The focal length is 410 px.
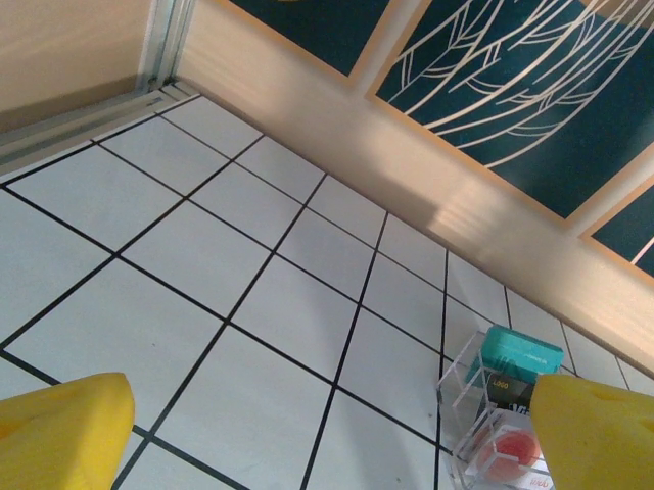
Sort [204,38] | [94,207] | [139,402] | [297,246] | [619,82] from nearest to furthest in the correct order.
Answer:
[139,402], [94,207], [297,246], [619,82], [204,38]

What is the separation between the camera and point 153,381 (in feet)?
0.85

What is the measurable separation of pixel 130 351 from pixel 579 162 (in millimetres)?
538

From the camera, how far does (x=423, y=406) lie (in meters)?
0.35

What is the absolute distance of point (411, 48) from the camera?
0.49m

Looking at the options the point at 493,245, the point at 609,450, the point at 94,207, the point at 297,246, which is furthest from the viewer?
the point at 493,245

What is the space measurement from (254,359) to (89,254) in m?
0.15

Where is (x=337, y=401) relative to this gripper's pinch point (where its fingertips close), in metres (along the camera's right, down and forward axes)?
(0.008, 0.086, 0.219)

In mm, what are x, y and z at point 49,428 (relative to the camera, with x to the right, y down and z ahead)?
(-47, 31, 68)

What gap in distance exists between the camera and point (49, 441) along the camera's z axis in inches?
2.66

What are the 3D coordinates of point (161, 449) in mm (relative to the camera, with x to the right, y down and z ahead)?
(-95, 118, 234)

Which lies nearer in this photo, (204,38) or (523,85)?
(523,85)

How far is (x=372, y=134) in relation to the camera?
1.808 ft

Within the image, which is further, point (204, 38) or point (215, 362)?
point (204, 38)

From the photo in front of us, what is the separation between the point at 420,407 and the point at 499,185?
333 mm

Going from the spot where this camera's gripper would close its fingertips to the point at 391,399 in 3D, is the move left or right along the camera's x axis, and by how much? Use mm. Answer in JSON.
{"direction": "right", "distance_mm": 55}

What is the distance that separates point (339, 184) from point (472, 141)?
18.2 cm

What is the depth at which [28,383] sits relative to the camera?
0.737 feet

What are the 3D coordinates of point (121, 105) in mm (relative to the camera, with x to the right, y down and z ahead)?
(-231, -160, 453)

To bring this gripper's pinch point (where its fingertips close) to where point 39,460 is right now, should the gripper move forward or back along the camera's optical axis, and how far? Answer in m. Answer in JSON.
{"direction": "back", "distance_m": 0.029}

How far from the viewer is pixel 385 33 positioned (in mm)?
484

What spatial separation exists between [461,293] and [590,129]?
250mm

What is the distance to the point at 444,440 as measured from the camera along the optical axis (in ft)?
1.10

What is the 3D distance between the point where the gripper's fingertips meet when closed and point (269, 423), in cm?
20.4

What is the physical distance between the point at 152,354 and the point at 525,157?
48.5 centimetres

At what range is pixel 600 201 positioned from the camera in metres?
0.52

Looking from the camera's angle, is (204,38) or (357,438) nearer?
(357,438)
